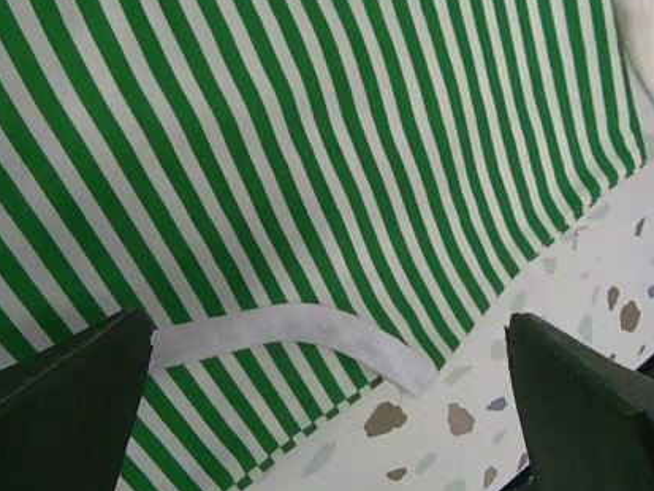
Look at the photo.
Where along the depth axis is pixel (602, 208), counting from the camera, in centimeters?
27.4

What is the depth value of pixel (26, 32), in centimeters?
15.2

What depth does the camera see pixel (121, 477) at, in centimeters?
19.8

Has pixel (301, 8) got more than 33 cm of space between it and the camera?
No

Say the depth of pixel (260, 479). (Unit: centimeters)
22.6

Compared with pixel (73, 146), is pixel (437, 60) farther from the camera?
Yes

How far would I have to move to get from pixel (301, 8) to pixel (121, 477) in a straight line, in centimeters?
15.5

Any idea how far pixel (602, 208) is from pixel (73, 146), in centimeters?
22.2

